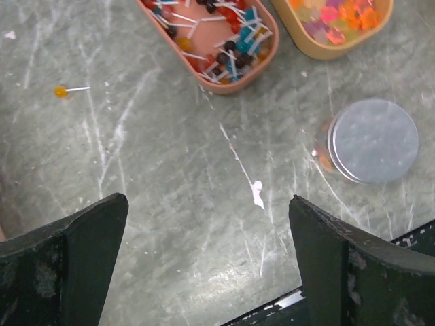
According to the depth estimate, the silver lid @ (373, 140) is eleven inches from the camera.
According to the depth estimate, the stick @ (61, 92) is fourteen inches from the camera.
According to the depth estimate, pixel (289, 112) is fourteen inches from the camera.
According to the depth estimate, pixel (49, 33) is fourteen inches from the camera.
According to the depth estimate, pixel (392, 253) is three inches from the camera.
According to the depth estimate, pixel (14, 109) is fourteen inches from the camera.
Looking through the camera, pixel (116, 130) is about fourteen inches away.
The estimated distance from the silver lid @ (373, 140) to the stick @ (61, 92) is fourteen inches.
